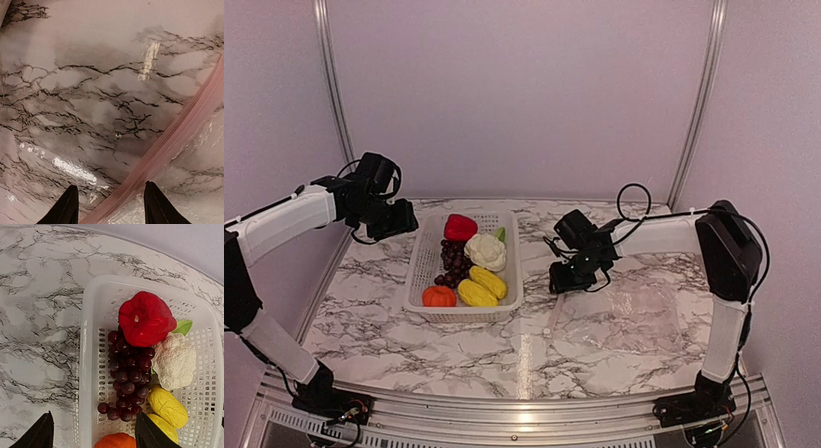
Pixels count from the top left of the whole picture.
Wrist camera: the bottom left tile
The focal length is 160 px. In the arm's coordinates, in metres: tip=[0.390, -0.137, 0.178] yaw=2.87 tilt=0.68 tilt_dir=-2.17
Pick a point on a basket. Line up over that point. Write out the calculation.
Basket: at (86, 364)
Spot straight below the gripper: (78, 402)
Error right in the image ≈ 0.008 m
Error up in the image ≈ 0.041 m
Image right, in the arm's axes = (cos(yaw), sin(yaw)) = (cos(2.87), sin(2.87)) = (-0.963, 0.268)
Image up, in the arm's axes = (-sin(yaw), cos(yaw)) = (-0.268, -0.963)
Move = error right × image right + error up × image up = 0.008 × (-0.963, 0.268) + 0.041 × (-0.268, -0.963) = (-0.019, -0.037) m
Target = tip + move = (0.390, -0.137) + (-0.019, -0.037) = (0.371, -0.174) m
Distance to move = √((-0.019)² + (-0.037)²) = 0.042 m
Lined up to begin with (within 0.02 m)? 0.042 ≥ 0.02, so no
